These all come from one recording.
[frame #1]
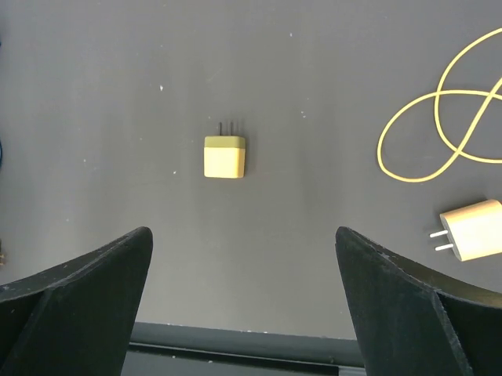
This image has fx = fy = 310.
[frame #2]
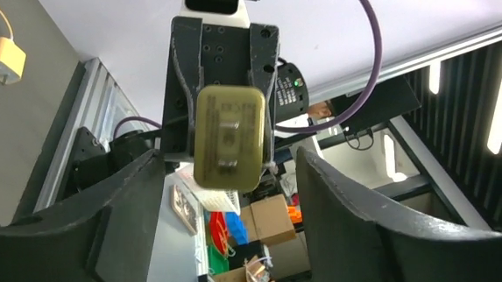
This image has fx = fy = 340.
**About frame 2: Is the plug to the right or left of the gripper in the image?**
left

